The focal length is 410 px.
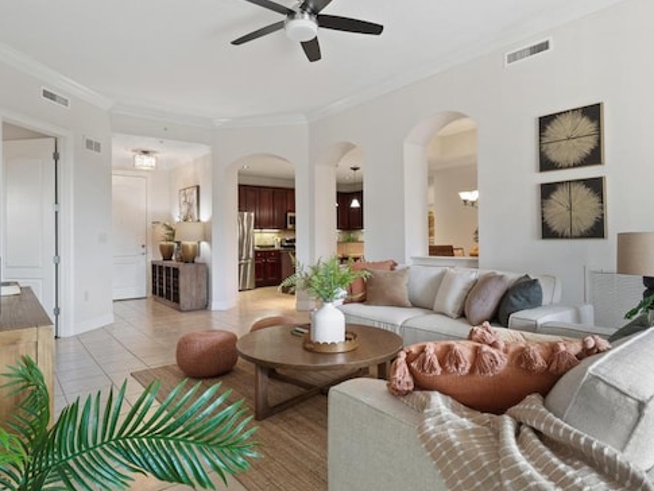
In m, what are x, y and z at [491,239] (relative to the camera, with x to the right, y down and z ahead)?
(1.59, -0.06, 3.99)

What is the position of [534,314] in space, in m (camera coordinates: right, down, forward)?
(1.38, 0.46, 2.76)

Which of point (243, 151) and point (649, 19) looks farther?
point (243, 151)

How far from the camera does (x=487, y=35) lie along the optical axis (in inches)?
149

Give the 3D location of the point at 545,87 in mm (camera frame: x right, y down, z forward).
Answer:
(1890, -1373, 3561)

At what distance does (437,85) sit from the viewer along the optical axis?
4.40m

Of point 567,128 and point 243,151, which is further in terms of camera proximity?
point 243,151

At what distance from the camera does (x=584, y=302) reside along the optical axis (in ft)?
10.9

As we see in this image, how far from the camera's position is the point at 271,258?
383 inches

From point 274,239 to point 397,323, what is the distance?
730 centimetres

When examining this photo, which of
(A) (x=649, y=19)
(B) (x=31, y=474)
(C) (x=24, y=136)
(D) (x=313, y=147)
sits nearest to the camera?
(B) (x=31, y=474)

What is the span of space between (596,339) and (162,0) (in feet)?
11.6

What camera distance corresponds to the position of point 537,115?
362 cm

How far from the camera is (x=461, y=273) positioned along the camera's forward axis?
11.6 ft

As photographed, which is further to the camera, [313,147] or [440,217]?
[440,217]

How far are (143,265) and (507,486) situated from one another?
818 cm

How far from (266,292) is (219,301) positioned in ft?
7.22

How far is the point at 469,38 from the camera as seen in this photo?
12.6ft

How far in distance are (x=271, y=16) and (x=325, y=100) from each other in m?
2.12

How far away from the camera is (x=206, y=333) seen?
3.41 m

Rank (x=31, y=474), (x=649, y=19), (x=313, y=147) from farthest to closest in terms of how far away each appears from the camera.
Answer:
(x=313, y=147) > (x=649, y=19) > (x=31, y=474)

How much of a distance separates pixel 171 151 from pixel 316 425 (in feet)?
18.3

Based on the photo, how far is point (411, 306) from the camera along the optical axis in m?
3.87
